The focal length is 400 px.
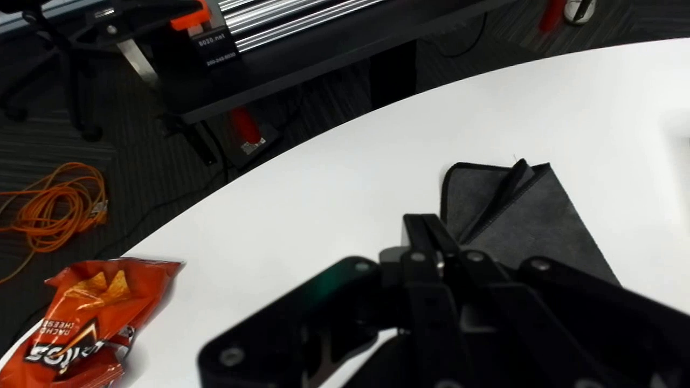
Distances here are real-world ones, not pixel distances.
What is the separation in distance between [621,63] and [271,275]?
0.48 meters

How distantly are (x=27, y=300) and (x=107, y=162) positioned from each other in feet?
1.65

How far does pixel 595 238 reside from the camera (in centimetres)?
38.0

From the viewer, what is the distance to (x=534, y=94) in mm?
468

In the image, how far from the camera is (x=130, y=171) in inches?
54.94

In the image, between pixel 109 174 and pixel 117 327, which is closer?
pixel 117 327

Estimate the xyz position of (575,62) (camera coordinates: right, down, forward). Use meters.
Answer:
(0.278, -0.163, 0.485)

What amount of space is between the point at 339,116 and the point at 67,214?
96.8cm

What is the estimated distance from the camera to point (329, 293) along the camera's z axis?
0.349 ft

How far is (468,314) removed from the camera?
0.11 metres

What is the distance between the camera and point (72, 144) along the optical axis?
147.7cm

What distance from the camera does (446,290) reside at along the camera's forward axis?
3.98 inches

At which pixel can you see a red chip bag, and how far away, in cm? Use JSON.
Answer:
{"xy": [92, 318], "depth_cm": 35.6}

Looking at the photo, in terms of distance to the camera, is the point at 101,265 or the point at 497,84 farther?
the point at 497,84

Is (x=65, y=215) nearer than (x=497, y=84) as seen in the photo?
No

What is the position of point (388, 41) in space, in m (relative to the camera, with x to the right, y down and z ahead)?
(0.042, -0.160, 0.411)

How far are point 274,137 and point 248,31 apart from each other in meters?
0.94

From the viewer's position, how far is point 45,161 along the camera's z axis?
1.45 m
